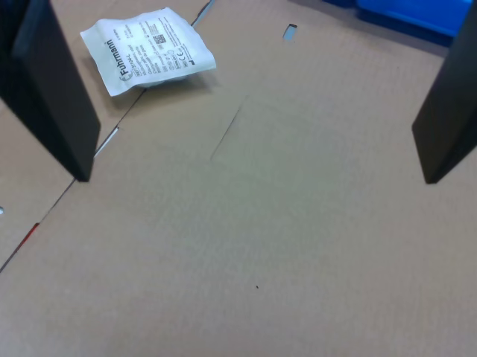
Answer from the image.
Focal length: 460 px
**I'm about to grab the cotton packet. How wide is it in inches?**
3.3 inches

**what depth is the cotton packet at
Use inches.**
13.9 inches

